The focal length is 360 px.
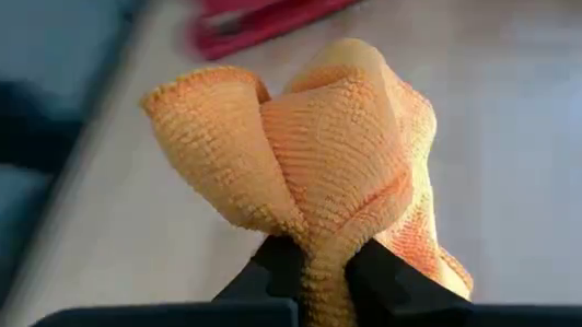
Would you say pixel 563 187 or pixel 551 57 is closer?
pixel 563 187

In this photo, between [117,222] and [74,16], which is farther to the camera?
[74,16]

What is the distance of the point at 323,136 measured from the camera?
8.5cm

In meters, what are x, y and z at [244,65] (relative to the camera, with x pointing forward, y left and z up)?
(0.284, 0.037, 0.078)

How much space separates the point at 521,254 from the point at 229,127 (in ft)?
0.82

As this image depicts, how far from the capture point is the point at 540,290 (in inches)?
9.27

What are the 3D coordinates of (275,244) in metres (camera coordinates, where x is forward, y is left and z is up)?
(0.083, 0.004, -0.019)

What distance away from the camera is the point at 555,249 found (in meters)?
0.25

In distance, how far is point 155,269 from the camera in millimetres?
222

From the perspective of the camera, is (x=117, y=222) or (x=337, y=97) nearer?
(x=337, y=97)

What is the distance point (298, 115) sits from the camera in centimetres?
8.9

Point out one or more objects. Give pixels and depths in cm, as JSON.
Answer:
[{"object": "microfiber cloth", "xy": [323, 162], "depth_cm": 8.4}]

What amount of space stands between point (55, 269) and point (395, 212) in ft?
0.73

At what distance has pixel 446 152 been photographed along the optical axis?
0.884ft

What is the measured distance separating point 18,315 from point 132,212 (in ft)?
0.28

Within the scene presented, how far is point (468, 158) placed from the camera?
26.9 centimetres

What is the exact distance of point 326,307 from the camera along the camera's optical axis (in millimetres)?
75

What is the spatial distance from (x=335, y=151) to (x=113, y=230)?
198 millimetres
